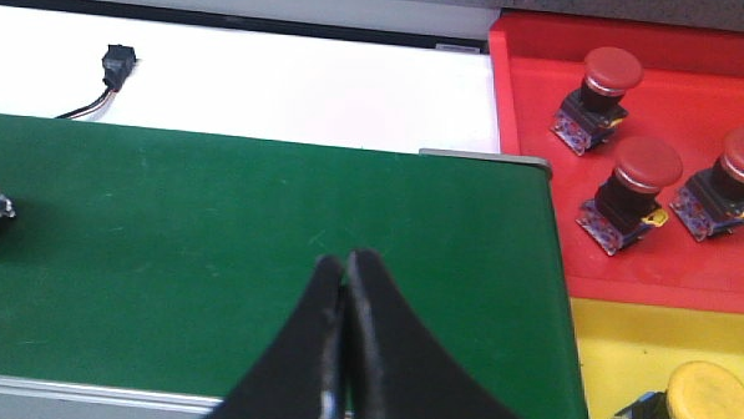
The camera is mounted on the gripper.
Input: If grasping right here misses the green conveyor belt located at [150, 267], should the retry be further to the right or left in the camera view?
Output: Left
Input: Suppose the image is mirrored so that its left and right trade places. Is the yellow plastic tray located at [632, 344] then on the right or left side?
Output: Left
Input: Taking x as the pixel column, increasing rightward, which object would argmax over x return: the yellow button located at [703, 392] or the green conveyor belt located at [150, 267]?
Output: The yellow button
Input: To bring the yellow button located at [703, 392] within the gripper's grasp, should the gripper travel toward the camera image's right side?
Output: Yes
